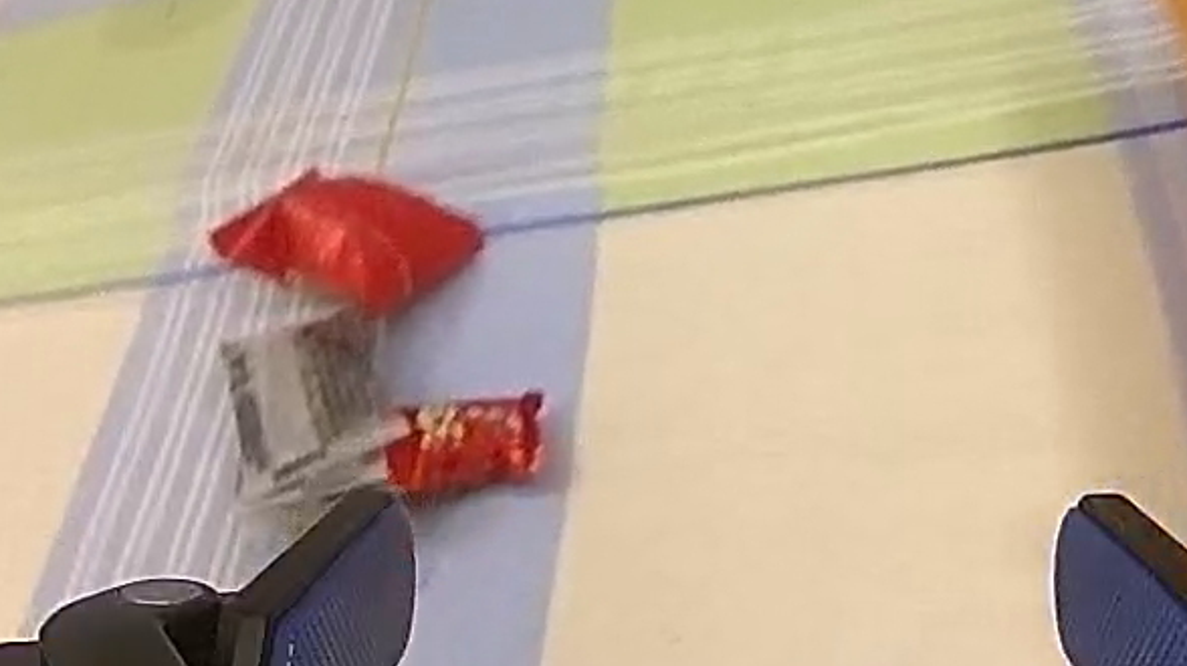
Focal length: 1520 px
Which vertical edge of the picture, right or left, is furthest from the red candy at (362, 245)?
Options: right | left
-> right
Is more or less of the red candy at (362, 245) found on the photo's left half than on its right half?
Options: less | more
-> more
